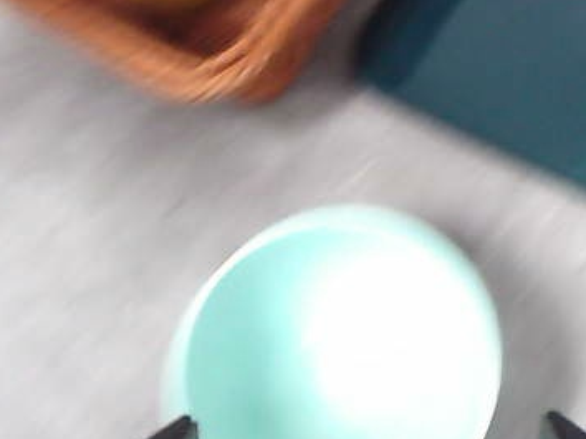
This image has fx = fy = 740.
<question>Could you estimate how far the basket at (x=259, y=43) is from the camera?
(A) 151 mm (B) 318 mm</question>
<answer>(B)</answer>
<question>How far is the spot at pixel (x=244, y=116) from where the picture was taken?
(A) 383 mm (B) 81 mm (C) 177 mm</question>
<answer>(A)</answer>
<question>Guess how far the bowl at (x=333, y=380) is from the lens.
(A) 314 mm (B) 91 mm (C) 138 mm (D) 208 mm</question>
<answer>(A)</answer>
<question>Is the gap between the camera and the spot at pixel (x=67, y=106) smaller than 200 mm?
(A) No (B) Yes</question>
<answer>(A)</answer>
<question>Quick check: how far is the basket at (x=259, y=43) from the spot at pixel (x=67, y=106)?
(A) 249 mm (B) 156 mm</question>
<answer>(B)</answer>
<question>What is the distance between the bowl at (x=333, y=380) and the spot at pixel (x=24, y=224), measured point to point?
(A) 48 mm (B) 97 mm (C) 193 mm (D) 387 mm</question>
<answer>(C)</answer>
<question>Give me the range from the camera to the spot at pixel (x=499, y=433).
(A) 281 mm (B) 1069 mm (C) 438 mm (D) 685 mm</question>
<answer>(A)</answer>
